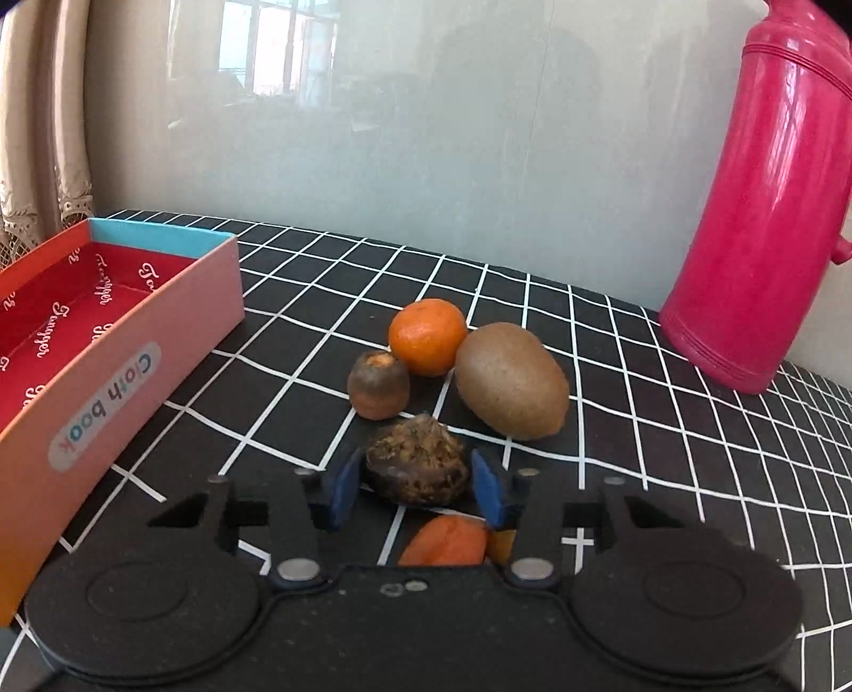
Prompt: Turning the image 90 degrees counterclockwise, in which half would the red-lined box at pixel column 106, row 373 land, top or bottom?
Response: Bottom

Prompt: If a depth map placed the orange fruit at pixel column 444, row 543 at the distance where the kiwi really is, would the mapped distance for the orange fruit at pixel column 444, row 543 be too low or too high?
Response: Too high

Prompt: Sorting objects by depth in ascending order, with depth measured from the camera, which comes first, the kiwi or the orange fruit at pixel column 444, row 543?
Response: The orange fruit

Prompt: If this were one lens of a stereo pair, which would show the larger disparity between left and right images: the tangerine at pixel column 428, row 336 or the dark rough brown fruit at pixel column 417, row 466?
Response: The dark rough brown fruit

